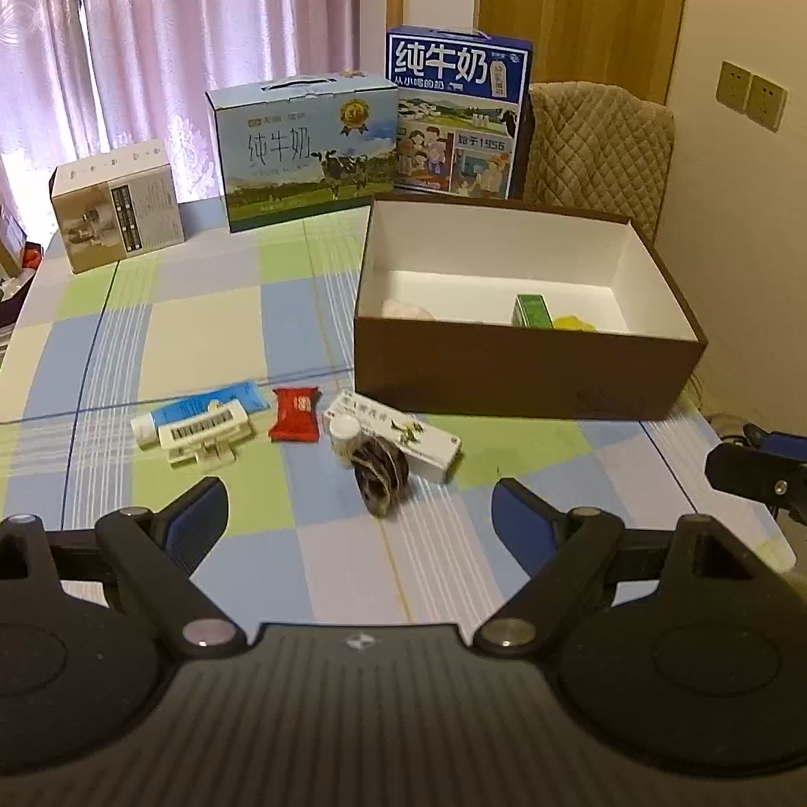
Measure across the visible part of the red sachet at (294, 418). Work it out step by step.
Actual size: about 5.5 cm
Edges: (294, 386), (294, 441)
Size in pixels = 441 - 386 = 55 px
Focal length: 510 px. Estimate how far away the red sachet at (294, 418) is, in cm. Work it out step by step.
Distance = focal length * actual size / size in pixels = 510 * 5.5 / 55 = 51.0 cm
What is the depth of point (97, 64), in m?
1.222
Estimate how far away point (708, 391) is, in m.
0.958
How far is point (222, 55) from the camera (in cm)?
136.8
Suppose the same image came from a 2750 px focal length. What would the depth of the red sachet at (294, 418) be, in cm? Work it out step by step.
Distance = focal length * actual size / size in pixels = 2750 * 5.5 / 55 = 275.0 cm
